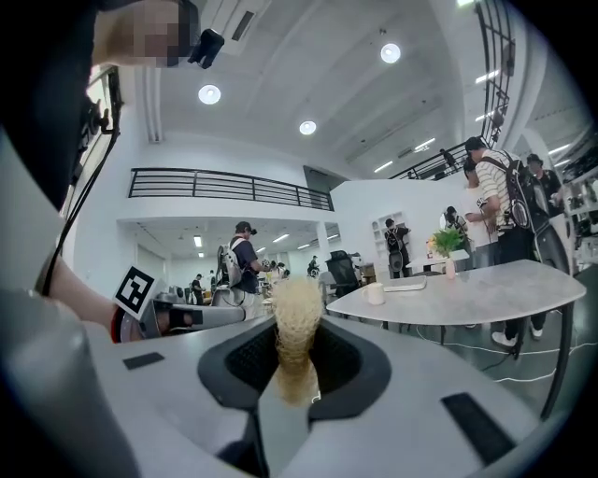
cup visible: yep
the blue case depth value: no blue case visible
pixel <277, 174> camera depth: 4.25 metres
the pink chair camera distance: pink chair not found
camera-to-pixel <367, 266> distance: 3.72 metres
